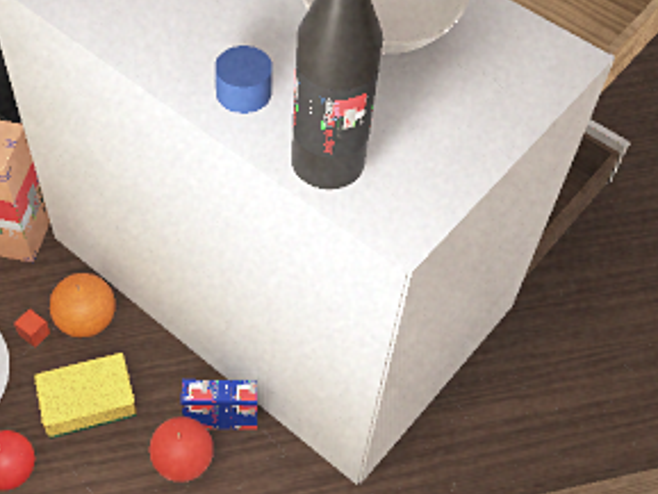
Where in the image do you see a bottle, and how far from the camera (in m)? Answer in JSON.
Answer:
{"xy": [338, 62], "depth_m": 0.674}

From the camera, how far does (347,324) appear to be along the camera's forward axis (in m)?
0.869

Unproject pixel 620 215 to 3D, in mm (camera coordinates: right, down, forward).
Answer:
(383, -43, 1339)

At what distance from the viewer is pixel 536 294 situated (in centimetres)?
126.1

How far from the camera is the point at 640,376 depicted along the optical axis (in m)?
1.206

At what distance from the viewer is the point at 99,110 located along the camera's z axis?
924 mm

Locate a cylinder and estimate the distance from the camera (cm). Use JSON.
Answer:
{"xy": [244, 78], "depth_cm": 80.8}

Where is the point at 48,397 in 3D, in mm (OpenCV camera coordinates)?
(-312, 167, 1099)

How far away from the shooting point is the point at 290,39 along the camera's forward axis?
0.881 metres

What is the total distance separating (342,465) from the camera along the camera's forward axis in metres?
1.098

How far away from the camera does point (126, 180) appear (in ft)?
3.244

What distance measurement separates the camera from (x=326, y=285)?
2.780 feet
